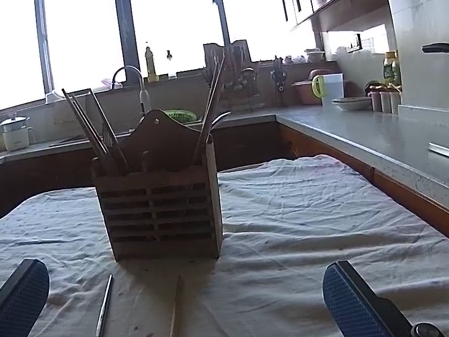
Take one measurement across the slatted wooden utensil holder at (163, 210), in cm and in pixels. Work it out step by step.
Physical span ≈ 19.4 cm
Edge pixels: (154, 110), (159, 258)
Span in the image = sqrt((159 - 154)^2 + (258 - 110)^2) = 148 px
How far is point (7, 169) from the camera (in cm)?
159.9
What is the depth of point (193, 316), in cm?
28.4
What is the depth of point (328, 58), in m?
2.02
